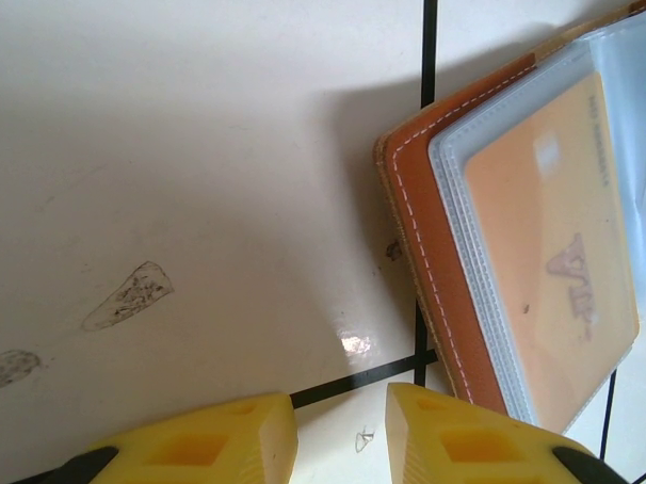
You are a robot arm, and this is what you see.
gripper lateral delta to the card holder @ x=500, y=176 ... Right by 36mm.
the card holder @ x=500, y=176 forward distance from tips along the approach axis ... 18mm.
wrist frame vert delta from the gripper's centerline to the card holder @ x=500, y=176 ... Up by 46mm.
